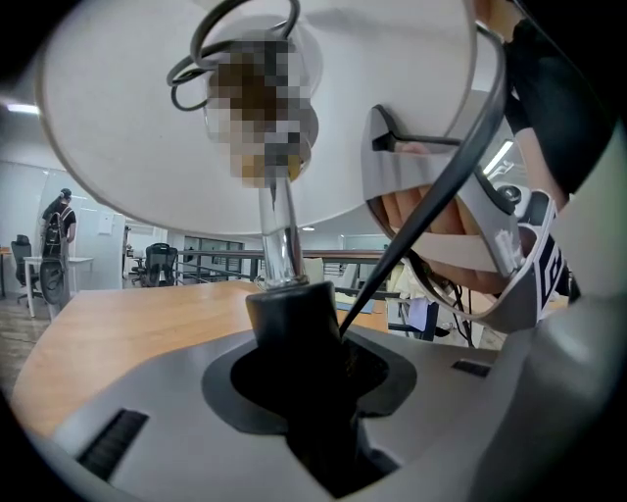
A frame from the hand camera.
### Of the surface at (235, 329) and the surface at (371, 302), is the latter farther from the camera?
yes

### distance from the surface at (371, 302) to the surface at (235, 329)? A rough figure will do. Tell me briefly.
~0.51 m

